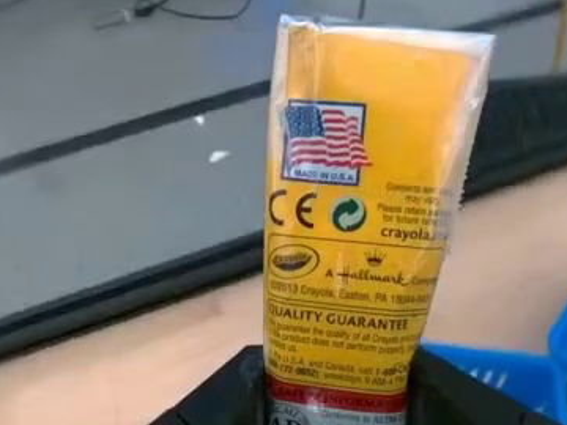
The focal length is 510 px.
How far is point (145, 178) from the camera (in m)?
1.587
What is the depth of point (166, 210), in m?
1.518
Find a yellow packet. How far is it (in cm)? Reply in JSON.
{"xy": [378, 87], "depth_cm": 7.9}
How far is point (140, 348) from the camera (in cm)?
31.0
